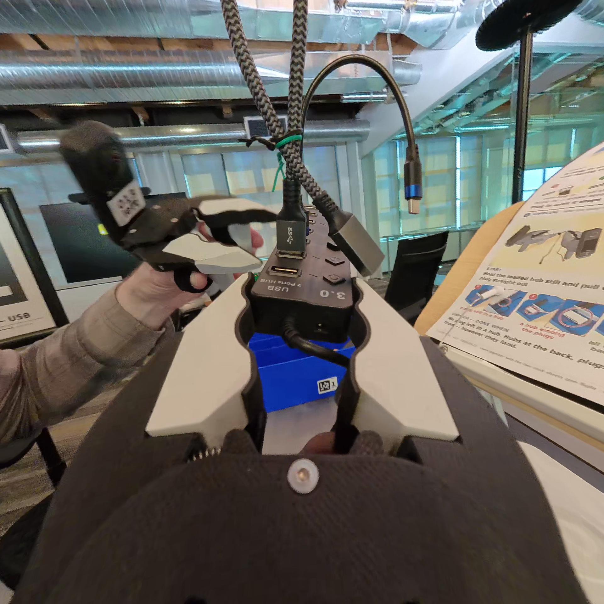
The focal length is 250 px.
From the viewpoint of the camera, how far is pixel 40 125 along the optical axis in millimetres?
3556

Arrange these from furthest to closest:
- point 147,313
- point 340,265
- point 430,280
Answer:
point 430,280
point 147,313
point 340,265

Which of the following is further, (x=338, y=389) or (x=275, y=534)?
(x=338, y=389)

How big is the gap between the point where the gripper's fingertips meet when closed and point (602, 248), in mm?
273

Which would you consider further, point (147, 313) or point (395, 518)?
point (147, 313)

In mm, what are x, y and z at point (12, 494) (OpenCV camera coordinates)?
(-1472, 980, 1289)

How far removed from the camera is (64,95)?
2.520 metres

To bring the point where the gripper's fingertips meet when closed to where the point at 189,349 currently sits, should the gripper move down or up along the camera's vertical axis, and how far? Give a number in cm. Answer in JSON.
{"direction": "down", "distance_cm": 3.1}

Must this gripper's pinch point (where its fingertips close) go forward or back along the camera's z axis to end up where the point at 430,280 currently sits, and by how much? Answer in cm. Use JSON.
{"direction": "forward", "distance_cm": 126.3}

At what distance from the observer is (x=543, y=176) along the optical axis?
4.749 m

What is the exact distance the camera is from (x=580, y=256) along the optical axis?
0.759ft

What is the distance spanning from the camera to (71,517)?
0.154 ft

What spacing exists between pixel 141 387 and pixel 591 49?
4363mm

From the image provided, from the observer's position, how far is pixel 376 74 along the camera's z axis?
116.43 inches

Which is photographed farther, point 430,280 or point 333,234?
point 430,280

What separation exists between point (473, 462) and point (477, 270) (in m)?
0.322

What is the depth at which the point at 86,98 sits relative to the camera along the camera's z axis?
2.591 metres

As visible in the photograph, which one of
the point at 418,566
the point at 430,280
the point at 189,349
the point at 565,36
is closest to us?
the point at 418,566

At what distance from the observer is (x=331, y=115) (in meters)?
4.556

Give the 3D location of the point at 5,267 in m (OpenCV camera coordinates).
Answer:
(-0.602, -0.071, 0.514)

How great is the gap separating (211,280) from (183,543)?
226mm

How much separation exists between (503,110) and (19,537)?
6.809m

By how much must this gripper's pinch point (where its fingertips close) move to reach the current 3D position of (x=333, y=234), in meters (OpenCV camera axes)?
(0.015, -0.017, -0.031)

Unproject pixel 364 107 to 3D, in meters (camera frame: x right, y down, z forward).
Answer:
(1.104, -3.438, 4.478)

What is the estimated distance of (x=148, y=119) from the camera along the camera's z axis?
12.857ft

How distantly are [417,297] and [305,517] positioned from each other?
152.8cm

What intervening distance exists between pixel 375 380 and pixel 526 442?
437 mm
